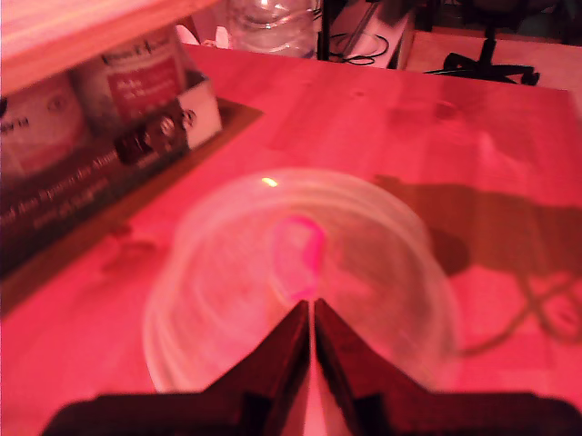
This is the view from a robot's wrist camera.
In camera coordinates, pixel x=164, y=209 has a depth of 329 mm.
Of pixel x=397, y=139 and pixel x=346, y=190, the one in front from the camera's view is pixel x=346, y=190.
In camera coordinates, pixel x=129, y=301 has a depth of 264 mm.
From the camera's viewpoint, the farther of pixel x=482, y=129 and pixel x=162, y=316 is pixel x=482, y=129.
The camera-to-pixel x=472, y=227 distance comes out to 302 mm.
